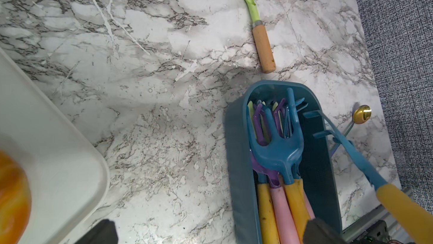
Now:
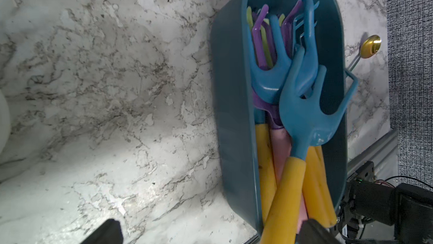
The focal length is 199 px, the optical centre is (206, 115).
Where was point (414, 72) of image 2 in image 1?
[413, 133]
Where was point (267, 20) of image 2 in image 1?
[263, 111]
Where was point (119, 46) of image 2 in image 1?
[167, 132]
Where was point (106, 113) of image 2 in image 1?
[157, 176]
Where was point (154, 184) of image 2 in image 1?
[184, 229]
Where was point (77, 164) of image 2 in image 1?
[137, 210]
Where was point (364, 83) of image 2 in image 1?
[362, 145]
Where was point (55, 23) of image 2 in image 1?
[134, 123]
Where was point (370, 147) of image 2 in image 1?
[380, 206]
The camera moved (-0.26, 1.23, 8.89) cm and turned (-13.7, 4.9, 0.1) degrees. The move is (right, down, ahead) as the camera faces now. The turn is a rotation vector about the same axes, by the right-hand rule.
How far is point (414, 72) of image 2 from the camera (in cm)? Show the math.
Same point in image 1: (413, 133)
Lens distortion: small
Corrected for the turn = (413, 133) rotated by (13.7, -4.9, -0.1) degrees = (382, 85)
Disparity in x = 382 − 414 = -32 px
Pixels from centre = 382 − 206 = 176 px
Depth = (focal length × move right − pixels from centre × move ahead) / disparity = (199 × (-0.26) − 176 × 8.89) / (-32) = (-51.74 − 1564.64) / (-32) = -1616.38 / (-32) = 50.5 cm
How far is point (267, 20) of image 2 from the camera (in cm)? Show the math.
Same point in image 1: (263, 111)
Lens distortion: small, but non-square pixels can throw off triangulation
Estimated depth ≈ 20.3 cm
